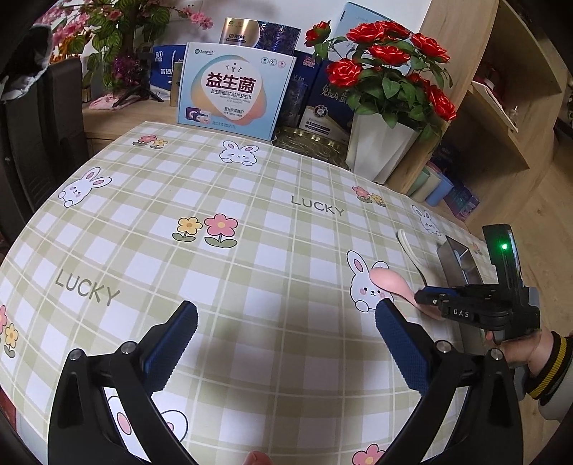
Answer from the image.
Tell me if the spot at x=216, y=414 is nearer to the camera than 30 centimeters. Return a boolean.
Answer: True
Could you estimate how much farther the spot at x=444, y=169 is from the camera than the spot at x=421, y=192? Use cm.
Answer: That's about 13.6 centimeters.
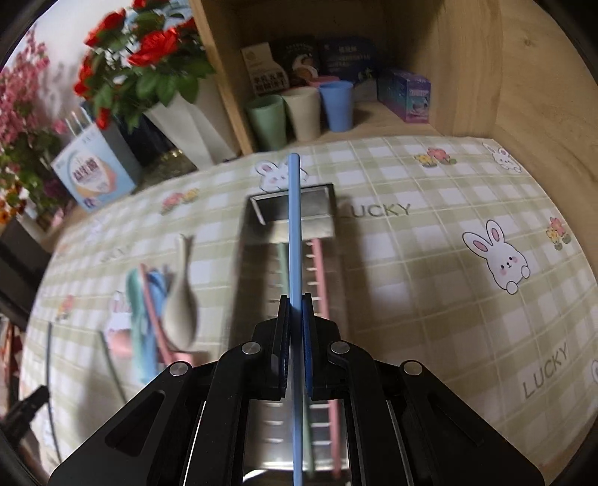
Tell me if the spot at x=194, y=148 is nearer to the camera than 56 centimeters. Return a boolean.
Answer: True
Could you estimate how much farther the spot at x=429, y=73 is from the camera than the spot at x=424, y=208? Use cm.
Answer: That's about 8.6 centimeters.
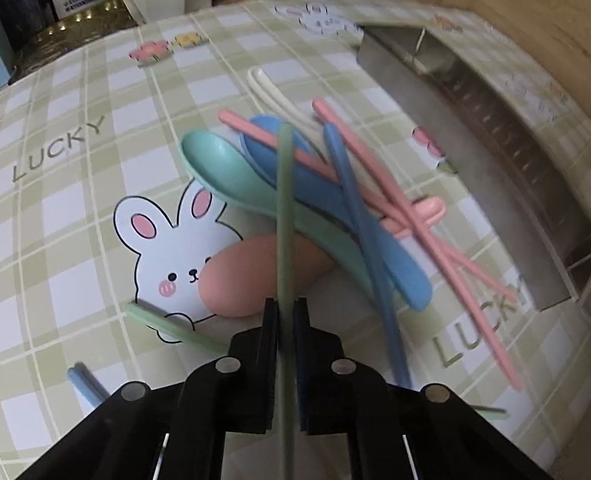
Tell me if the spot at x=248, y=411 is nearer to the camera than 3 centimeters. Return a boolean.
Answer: False
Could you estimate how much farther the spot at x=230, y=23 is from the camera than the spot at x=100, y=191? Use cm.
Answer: That's about 10.6 centimeters.
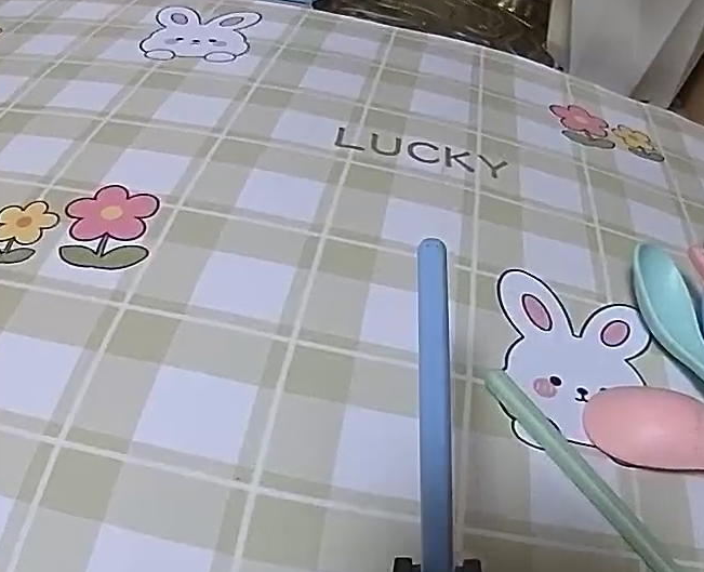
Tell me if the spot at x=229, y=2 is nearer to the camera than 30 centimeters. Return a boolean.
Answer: False
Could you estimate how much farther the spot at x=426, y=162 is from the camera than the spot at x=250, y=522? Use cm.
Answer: That's about 15.4 centimeters.
